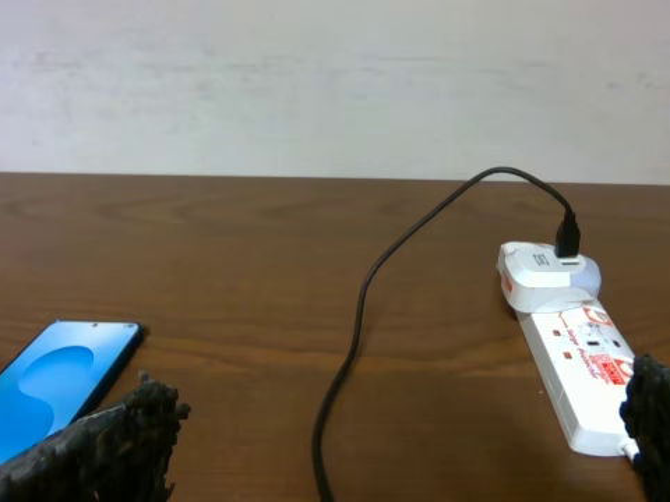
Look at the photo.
Distance from the end of the fingers to the phone, please.
=> Roughly 29.9 centimeters
